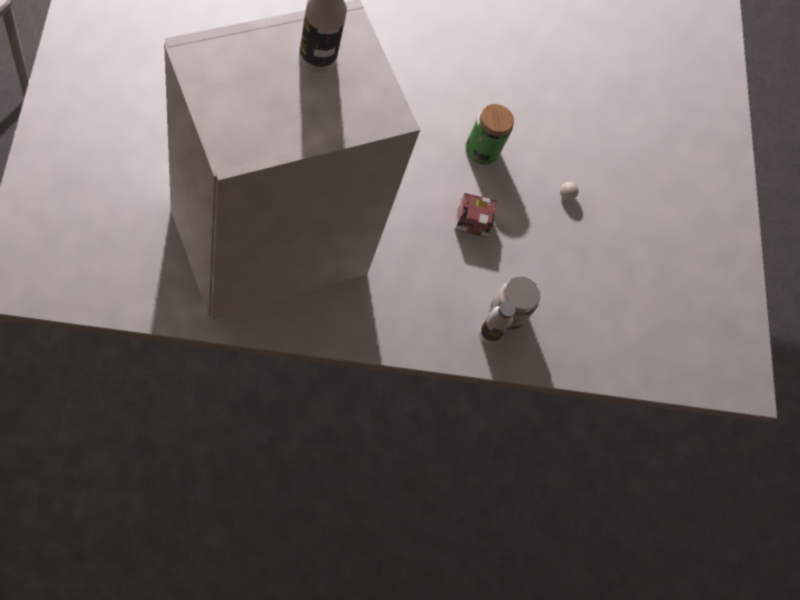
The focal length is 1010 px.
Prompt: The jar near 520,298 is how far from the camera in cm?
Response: 194 centimetres

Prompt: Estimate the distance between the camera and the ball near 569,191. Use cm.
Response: 214 centimetres

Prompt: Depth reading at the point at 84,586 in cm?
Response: 250 centimetres

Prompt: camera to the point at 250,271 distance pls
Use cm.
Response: 178 centimetres

